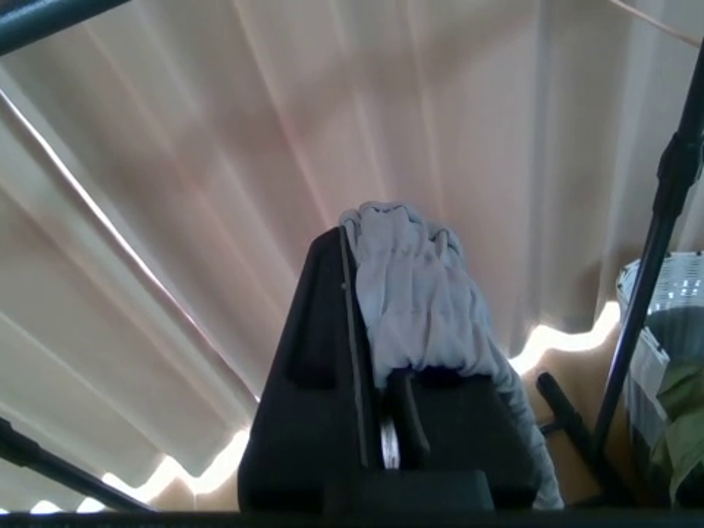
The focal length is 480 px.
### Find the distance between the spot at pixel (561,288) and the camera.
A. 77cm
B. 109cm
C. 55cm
B

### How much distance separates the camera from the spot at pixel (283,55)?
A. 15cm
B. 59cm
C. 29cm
B

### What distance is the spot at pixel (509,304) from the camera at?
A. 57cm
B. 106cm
B

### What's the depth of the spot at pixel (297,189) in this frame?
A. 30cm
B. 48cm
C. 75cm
C

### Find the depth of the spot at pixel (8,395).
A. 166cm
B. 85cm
B

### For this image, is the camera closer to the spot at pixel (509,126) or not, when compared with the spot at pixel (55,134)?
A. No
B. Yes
A

